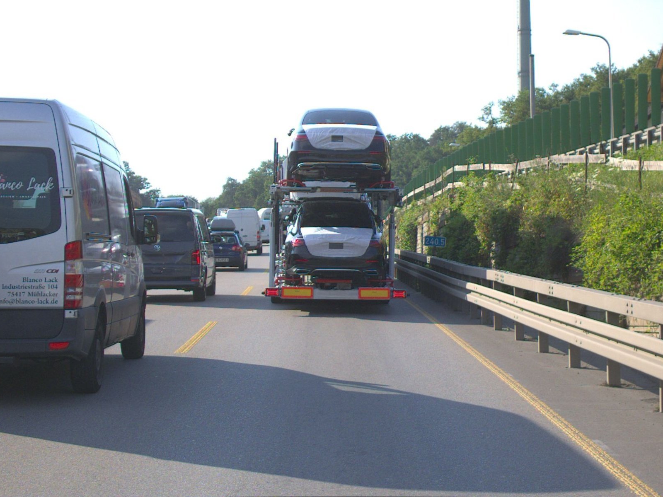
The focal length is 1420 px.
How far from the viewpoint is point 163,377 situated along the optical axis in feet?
48.4

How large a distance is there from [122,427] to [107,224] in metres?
2.70

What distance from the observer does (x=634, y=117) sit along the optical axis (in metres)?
31.4

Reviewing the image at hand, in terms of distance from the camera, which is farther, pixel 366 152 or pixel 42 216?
pixel 366 152

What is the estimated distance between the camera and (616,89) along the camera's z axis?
3203cm

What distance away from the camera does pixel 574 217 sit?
24.3 meters

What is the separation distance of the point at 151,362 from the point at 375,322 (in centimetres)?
792

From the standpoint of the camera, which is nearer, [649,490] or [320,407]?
[649,490]

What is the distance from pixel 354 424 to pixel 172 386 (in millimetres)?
3036

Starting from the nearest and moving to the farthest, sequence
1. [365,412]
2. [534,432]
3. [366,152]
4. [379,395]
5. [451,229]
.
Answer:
1. [534,432]
2. [365,412]
3. [379,395]
4. [366,152]
5. [451,229]

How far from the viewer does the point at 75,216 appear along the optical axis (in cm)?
1144

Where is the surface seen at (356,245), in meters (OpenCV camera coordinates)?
(0.45, -0.05, 24.73)

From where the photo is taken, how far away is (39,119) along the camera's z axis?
11.4 metres

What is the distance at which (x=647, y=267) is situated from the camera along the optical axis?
740 inches

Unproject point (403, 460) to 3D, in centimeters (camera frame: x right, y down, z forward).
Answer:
(48, 142, 953)

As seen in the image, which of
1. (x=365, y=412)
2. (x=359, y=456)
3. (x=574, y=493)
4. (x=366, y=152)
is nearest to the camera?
(x=574, y=493)

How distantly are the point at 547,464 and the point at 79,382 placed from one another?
4407 mm

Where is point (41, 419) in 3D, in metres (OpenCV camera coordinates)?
(-2.31, 1.36, 11.34)

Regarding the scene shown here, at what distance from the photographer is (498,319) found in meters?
23.3

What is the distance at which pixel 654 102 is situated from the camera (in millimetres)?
30089

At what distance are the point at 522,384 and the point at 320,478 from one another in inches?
231

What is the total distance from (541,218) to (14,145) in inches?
628

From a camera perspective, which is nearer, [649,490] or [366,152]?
[649,490]
